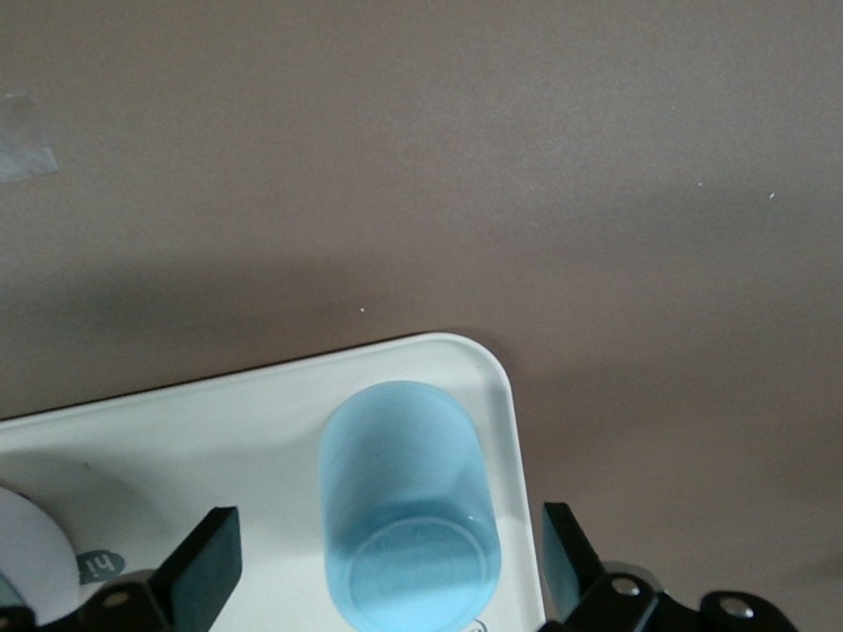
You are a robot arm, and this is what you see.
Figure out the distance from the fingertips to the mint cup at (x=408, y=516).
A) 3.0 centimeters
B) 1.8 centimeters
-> B) 1.8 centimeters
